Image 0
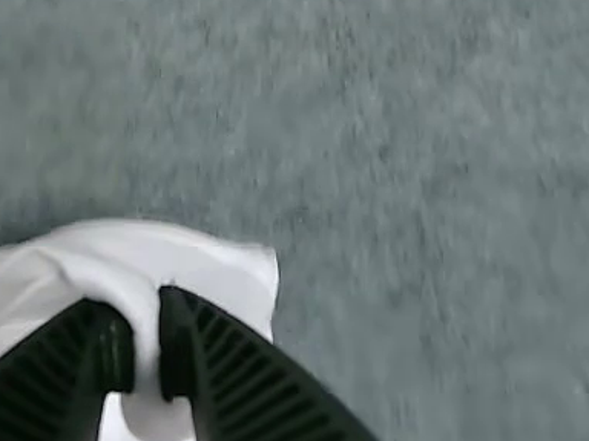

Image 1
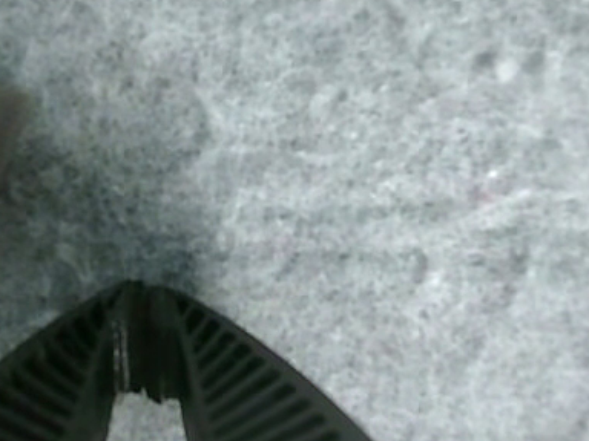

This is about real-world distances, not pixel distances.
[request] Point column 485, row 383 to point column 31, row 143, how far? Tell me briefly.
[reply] I get 0.098 metres.
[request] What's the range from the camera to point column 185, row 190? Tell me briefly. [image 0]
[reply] Looks like 0.280 metres.
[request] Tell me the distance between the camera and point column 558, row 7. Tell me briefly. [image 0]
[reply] 0.325 metres, roughly.
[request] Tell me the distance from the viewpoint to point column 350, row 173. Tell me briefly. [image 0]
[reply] Approximately 0.286 metres.
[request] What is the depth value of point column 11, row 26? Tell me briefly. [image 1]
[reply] Around 0.127 metres.
